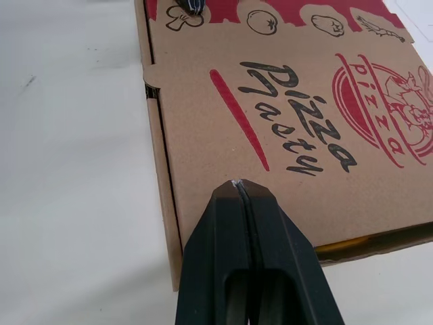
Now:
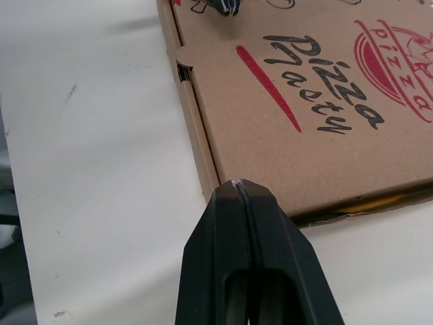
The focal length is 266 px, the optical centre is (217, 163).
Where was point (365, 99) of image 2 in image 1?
[339, 138]
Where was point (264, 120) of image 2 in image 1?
[231, 154]
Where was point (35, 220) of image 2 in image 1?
out of view
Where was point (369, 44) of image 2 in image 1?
[348, 79]
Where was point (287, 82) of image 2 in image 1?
[260, 115]
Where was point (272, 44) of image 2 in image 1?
[248, 71]
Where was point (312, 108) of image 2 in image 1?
[284, 145]
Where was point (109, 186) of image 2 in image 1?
[60, 207]
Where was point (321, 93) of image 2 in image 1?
[294, 129]
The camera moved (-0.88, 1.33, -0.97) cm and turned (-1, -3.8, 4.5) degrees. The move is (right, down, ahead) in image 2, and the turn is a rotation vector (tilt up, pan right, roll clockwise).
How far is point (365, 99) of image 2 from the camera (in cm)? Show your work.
Match in image 1: (339, 138)
Lens distortion: small
Corrected for the turn = (339, 138) rotated by (1, 3.8, -4.5) degrees = (359, 122)
Disparity in y = 122 - 99 = 23 px
Pixels from centre = 122 - 163 = -41 px
Depth = (focal length * move down - pixels from centre * move ahead) / disparity = (266 * 1.33 - (-41) * (-0.97)) / 23 = (353.78 - 39.77) / 23 = 314.01 / 23 = 13.7 cm
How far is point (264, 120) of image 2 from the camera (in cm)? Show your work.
Match in image 1: (231, 154)
Lens distortion: small
Corrected for the turn = (231, 154) rotated by (1, 3.8, -4.5) degrees = (248, 148)
Disparity in y = 148 - 120 = 28 px
Pixels from centre = 148 - 163 = -15 px
Depth = (focal length * move down - pixels from centre * move ahead) / disparity = (266 * 1.33 - (-15) * (-0.97)) / 28 = (353.78 - 14.55) / 28 = 339.23 / 28 = 12.1 cm
